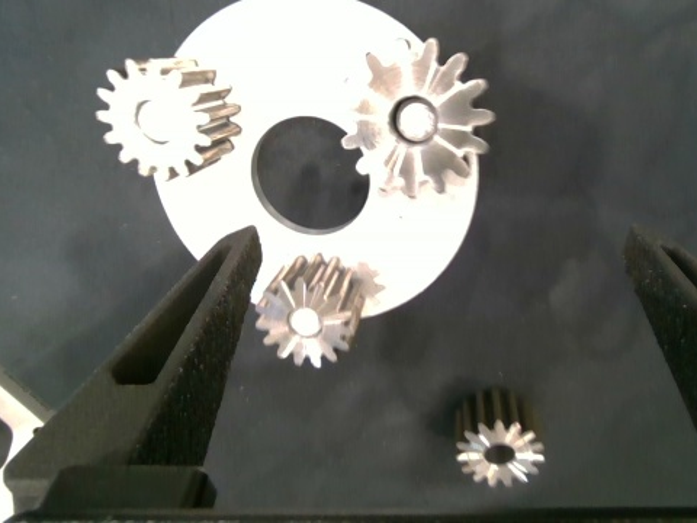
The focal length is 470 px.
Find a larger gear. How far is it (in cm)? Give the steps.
Position in the image: (418, 116)
Edges: (402, 189), (438, 63)
Size in pixels = sqrt((438 - 402)^2 + (189 - 63)^2) = 131 px
Actual size ≈ 4.1 cm
Depth = focal length * actual size / size in pixels = 470 * 4.1 / 131 = 14.7 cm
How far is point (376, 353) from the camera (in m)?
0.239
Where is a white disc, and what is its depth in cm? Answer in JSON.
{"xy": [286, 48], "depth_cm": 17.6}
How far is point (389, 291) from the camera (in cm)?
21.6
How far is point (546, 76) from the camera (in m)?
0.179
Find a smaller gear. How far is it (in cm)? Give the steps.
Position in the image: (500, 448)
Edges: (500, 388), (500, 481)
Size in pixels = 481 - 388 = 93 px
Actual size ≈ 4.5 cm
Depth = focal length * actual size / size in pixels = 470 * 4.5 / 93 = 22.7 cm
